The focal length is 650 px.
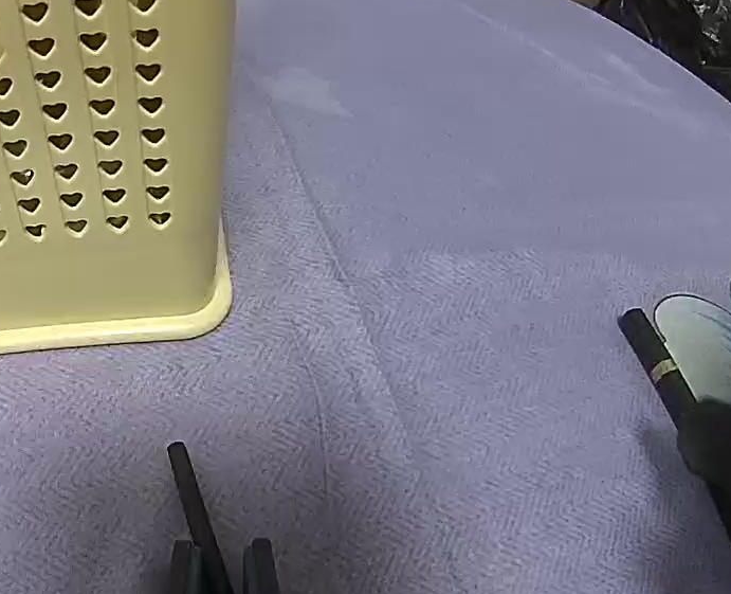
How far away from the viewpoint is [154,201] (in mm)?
126

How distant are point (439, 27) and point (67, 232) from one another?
241 millimetres

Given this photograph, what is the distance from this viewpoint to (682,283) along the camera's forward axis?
21.0 cm

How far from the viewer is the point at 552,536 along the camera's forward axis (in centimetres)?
13.8

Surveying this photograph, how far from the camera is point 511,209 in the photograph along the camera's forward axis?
214 mm

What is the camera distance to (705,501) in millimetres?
153

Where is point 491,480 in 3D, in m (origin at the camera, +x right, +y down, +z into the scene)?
(0.030, 0.041, 0.145)

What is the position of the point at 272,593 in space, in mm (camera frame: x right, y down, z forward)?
(-13, 45, 92)

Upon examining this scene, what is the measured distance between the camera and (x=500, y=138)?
0.799ft

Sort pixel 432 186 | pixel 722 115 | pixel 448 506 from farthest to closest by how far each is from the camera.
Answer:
pixel 722 115, pixel 432 186, pixel 448 506

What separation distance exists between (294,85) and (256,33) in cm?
4.9

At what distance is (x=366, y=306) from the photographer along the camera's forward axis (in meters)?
0.173

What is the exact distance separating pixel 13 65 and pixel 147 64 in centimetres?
2.3

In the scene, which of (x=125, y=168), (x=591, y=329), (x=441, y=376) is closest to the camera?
(x=125, y=168)

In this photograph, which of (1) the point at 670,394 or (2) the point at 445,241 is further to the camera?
(2) the point at 445,241

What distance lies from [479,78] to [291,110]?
0.094 metres

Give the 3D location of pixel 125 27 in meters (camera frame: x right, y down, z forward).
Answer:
(-0.037, -0.046, 0.095)

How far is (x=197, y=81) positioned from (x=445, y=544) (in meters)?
0.105

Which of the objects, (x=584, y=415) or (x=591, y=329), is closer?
(x=584, y=415)

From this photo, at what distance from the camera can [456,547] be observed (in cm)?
13.2

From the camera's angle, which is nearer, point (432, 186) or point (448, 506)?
point (448, 506)

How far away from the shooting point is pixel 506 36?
315 millimetres

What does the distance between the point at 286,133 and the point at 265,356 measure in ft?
0.316
